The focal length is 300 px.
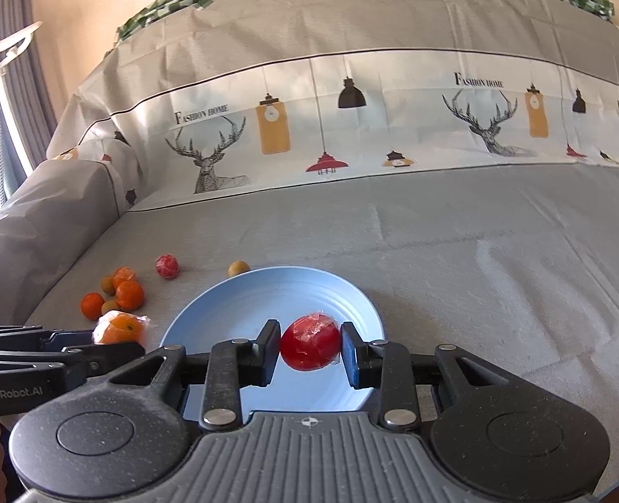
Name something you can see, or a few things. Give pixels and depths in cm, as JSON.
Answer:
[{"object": "wrapped red fruit", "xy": [310, 341], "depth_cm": 12.7}, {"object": "plate", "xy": [248, 309], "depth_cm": 30.4}]

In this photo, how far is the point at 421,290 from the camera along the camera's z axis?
29.4 cm

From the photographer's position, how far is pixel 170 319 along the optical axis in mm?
317

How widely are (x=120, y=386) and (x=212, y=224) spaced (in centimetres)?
43.7

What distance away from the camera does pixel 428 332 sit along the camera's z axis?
0.25 m

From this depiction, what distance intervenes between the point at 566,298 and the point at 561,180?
0.33m

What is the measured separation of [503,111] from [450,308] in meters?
0.53

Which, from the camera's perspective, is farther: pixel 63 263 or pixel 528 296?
pixel 63 263

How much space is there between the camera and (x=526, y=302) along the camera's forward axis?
24.8 cm

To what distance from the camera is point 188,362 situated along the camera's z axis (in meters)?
0.09

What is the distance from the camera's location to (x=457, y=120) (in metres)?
0.55

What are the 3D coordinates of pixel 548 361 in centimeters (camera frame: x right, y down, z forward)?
(20.6, 9.4, 19.2)

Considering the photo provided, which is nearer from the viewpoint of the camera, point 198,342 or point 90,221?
point 198,342

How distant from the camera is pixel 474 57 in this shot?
1.618ft

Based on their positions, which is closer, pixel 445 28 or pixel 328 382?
pixel 328 382

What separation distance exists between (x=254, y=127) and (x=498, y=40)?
23.32 inches

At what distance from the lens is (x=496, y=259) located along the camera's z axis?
1.003ft

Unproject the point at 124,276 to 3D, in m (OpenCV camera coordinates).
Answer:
(-0.243, 0.032, 0.350)
